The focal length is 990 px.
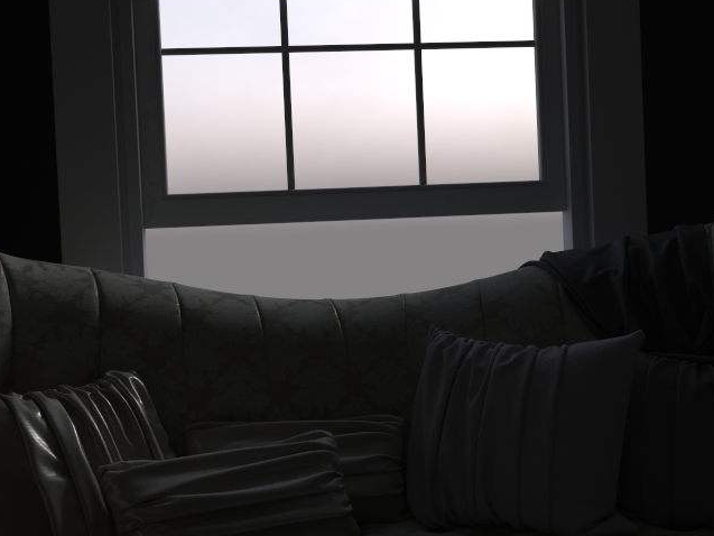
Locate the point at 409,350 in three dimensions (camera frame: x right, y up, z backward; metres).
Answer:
(0.14, -0.21, -2.59)

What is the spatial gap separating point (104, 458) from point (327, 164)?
4.47ft

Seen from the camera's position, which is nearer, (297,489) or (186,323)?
(297,489)

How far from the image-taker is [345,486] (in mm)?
2208

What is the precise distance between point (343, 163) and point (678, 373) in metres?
1.32

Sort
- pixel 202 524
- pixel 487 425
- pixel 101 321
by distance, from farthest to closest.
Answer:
pixel 101 321 > pixel 487 425 > pixel 202 524

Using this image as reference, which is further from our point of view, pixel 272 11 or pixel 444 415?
pixel 272 11

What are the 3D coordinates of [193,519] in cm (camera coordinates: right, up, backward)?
(-33, -51, -201)

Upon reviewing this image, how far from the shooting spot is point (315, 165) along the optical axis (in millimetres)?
3189

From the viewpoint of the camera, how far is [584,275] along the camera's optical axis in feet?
8.70

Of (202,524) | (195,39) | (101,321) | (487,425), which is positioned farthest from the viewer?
(195,39)

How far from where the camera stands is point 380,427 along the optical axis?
2.43m

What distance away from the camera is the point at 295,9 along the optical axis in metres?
3.17

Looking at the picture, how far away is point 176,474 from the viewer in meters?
2.08

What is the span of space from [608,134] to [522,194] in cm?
33

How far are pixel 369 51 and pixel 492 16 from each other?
42cm

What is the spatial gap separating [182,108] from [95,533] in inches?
59.6

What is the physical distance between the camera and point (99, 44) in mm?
3002

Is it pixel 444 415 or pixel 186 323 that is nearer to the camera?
pixel 444 415

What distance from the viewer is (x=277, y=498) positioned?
2.07m

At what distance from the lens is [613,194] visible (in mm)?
3182

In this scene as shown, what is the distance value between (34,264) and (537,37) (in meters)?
1.74

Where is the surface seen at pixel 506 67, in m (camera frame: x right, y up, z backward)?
(0.49, 0.66, -3.24)
